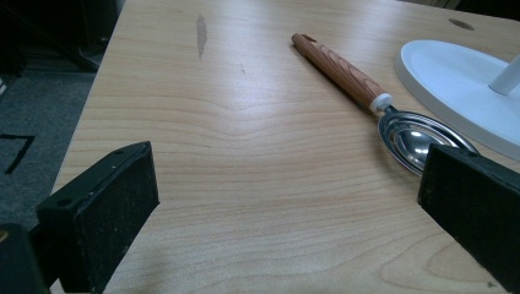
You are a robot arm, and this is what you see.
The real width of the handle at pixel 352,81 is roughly 0.020 metres.
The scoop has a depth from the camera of 0.189 metres.
